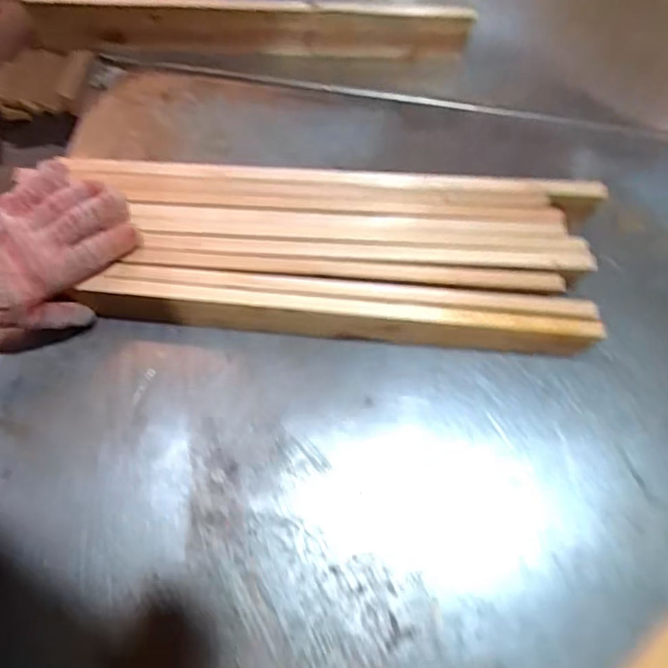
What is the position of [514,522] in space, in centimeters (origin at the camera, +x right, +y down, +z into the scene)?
(15.6, 16.3, 47.2)

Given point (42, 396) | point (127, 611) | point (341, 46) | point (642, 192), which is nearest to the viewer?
point (127, 611)

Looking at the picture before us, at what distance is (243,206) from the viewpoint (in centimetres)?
51.0

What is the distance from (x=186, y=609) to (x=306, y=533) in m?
0.111

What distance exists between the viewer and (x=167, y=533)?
456 millimetres

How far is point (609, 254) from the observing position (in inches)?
21.69

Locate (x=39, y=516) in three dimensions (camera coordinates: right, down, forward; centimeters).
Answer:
(-24.6, 15.3, 45.8)

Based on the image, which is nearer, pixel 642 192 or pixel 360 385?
pixel 360 385

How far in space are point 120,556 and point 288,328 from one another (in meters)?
0.240

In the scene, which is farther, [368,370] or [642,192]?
[642,192]

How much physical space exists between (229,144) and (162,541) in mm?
407

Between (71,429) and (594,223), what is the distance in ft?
1.743

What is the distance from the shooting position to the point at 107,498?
1.517 ft

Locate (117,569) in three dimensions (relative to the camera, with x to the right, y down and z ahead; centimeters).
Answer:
(-17.6, 19.1, 44.5)

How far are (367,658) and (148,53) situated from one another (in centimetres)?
68.0

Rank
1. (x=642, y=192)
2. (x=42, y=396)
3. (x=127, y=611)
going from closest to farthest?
(x=127, y=611) → (x=42, y=396) → (x=642, y=192)

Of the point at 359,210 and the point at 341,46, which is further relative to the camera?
the point at 341,46

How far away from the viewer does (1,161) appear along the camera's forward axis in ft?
4.725

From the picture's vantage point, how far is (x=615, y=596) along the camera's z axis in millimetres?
452

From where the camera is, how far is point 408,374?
0.517 meters

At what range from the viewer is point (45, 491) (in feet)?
1.520

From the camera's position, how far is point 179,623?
43.4cm

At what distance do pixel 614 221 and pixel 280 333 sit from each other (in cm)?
35.9
